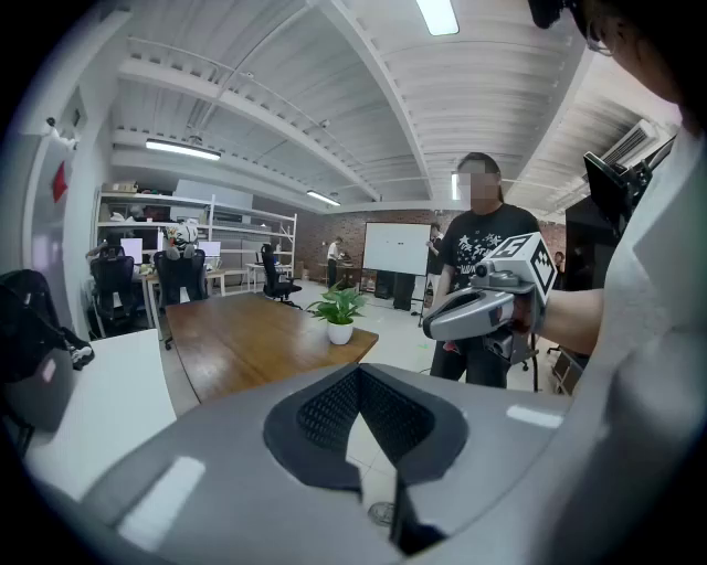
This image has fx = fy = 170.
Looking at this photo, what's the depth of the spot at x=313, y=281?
roughly 5666 millimetres
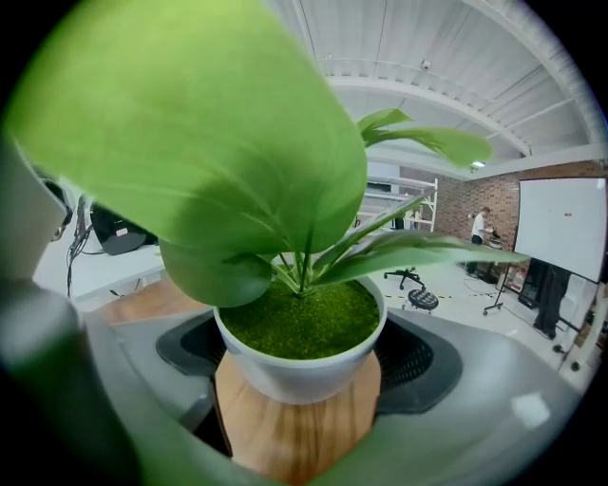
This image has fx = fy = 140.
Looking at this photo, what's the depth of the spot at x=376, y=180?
roughly 2985 millimetres
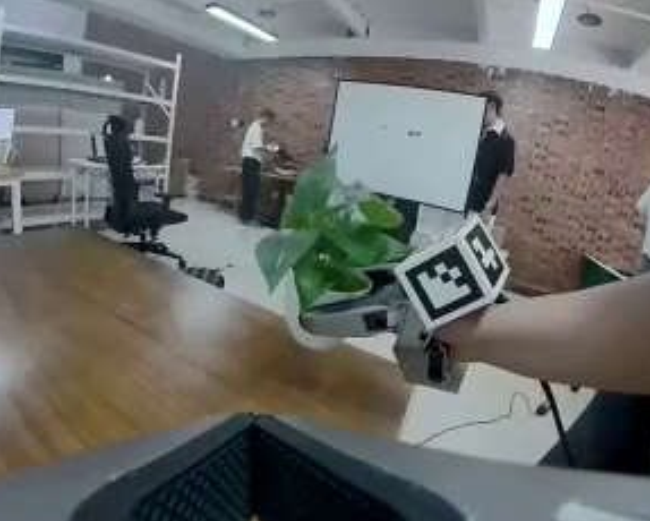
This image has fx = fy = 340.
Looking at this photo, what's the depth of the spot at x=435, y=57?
roughly 3648 millimetres
